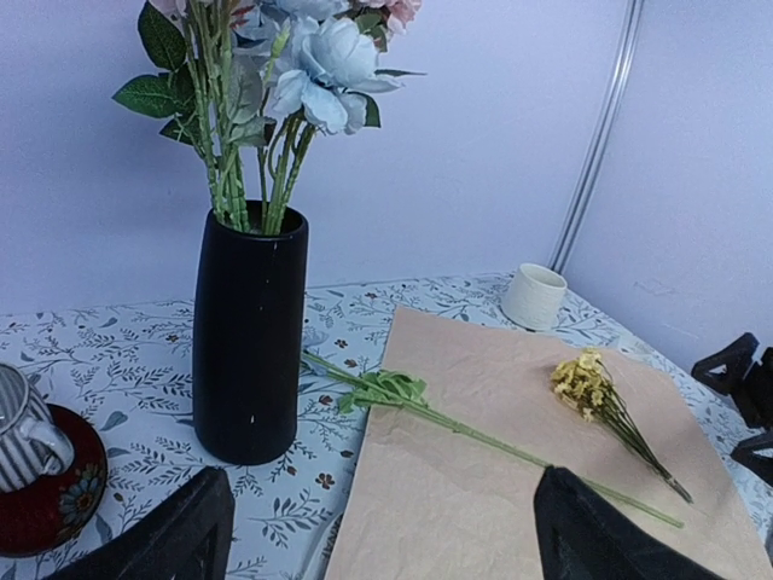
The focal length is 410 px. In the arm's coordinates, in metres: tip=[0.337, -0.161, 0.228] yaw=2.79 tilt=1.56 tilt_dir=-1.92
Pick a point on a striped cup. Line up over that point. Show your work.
Striped cup: pixel (41, 441)
Where the gripper would land: below the image
Error right in the image ≈ -0.212 m
Error up in the image ≈ 0.073 m
Image right, in the arm's axes = (cos(yaw), sin(yaw)) = (cos(2.79), sin(2.79)) = (-0.939, 0.344)
Image up, in the arm's axes = (-sin(yaw), cos(yaw)) = (-0.344, -0.939)
Move = error right × image right + error up × image up = -0.212 × (-0.939, 0.344) + 0.073 × (-0.344, -0.939) = (0.174, -0.141) m
Goal = tip + move = (0.337, -0.161) + (0.174, -0.141) = (0.511, -0.302) m
Length of the move = √(0.174² + (-0.141)²) = 0.224 m
Lined up already (within 0.02 m)? 0.224 ≥ 0.02, so no
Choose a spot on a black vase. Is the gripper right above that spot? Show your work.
Black vase: pixel (248, 311)
Where the gripper would land: below the image
Error right in the image ≈ -0.078 m
Error up in the image ≈ 0.162 m
Image right, in the arm's axes = (cos(yaw), sin(yaw)) = (cos(2.79), sin(2.79)) = (-0.939, 0.344)
Image up, in the arm's axes = (-sin(yaw), cos(yaw)) = (-0.344, -0.939)
Move = error right × image right + error up × image up = -0.078 × (-0.939, 0.344) + 0.162 × (-0.344, -0.939) = (0.018, -0.179) m
Goal = tip + move = (0.337, -0.161) + (0.018, -0.179) = (0.355, -0.340) m
Length of the move = √(0.018² + (-0.179)²) = 0.180 m
Lined up (within 0.02 m)? 0.180 ≥ 0.02, so no
